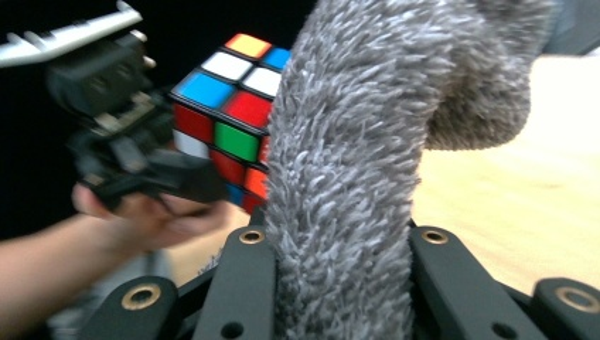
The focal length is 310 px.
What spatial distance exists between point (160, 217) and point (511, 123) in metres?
0.220

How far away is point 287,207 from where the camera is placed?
0.069m

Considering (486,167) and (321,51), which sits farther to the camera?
(486,167)

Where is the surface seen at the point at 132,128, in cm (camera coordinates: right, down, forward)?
(-10.4, -2.6, 19.1)

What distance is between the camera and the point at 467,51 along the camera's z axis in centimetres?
6.2

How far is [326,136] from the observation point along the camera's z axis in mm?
67

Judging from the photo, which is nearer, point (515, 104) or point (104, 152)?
point (515, 104)

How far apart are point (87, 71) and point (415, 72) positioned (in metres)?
0.190

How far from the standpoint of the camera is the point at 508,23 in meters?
0.066

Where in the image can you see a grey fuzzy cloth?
[354,176]

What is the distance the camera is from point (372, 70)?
64 mm

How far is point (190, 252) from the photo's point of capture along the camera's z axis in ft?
1.227

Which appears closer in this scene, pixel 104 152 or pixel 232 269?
pixel 232 269

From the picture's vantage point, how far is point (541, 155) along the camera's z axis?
0.997 ft

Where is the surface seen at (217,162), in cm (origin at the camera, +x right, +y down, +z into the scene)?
(-3.6, -0.3, 13.4)

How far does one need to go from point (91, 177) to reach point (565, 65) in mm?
547

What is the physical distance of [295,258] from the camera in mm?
67

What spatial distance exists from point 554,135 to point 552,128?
12mm
